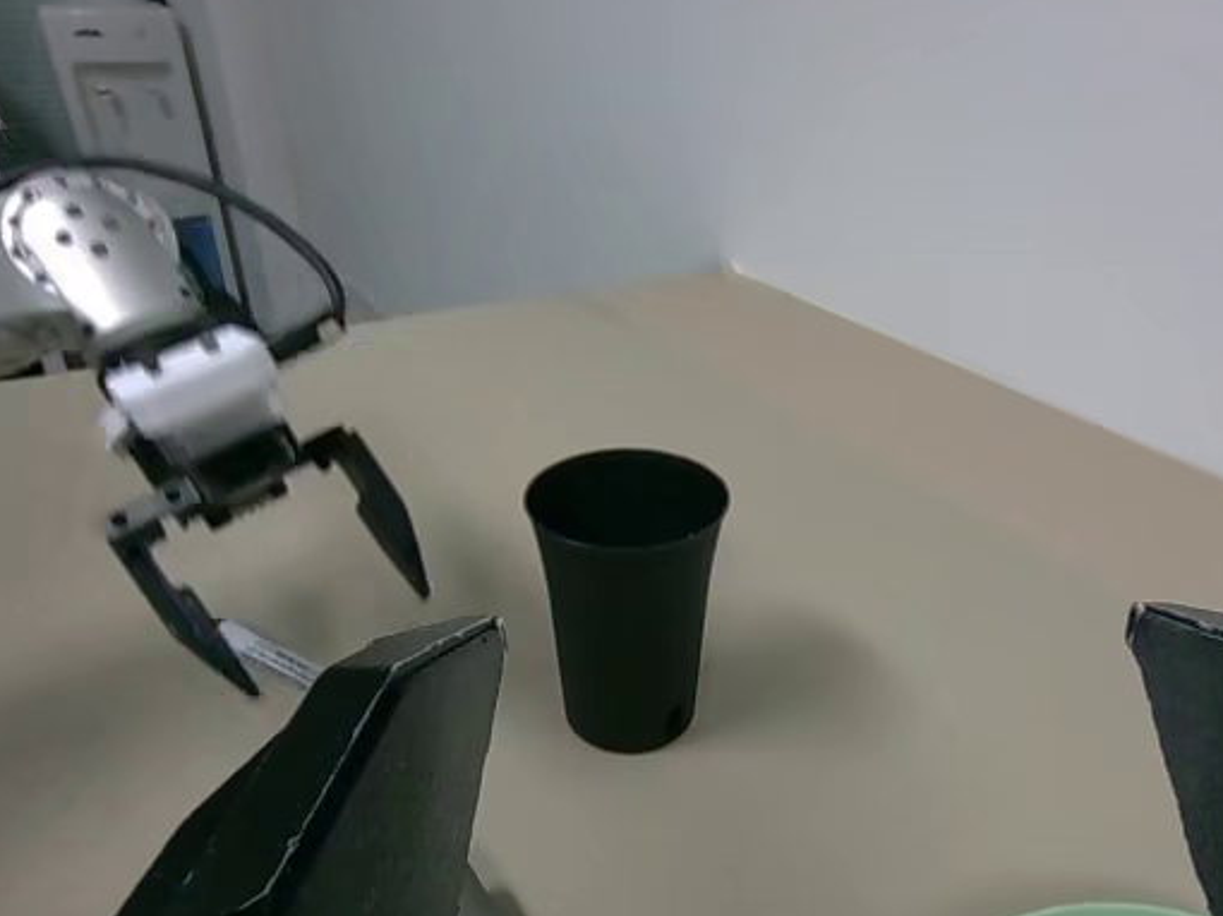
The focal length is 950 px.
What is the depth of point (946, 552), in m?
0.55
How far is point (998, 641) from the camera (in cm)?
48.6
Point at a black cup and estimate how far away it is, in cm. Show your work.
Pixel: (615, 504)
Edge pixels: (587, 739), (635, 448)
Size in the image = √((635 - 587)² + (739 - 448)²) = 295 px
Real size ≈ 12.8 cm
Distance from the camera = focal length × real size / size in the image = 950 × 12.8 / 295 = 41.2 cm
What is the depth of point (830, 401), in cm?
71.1
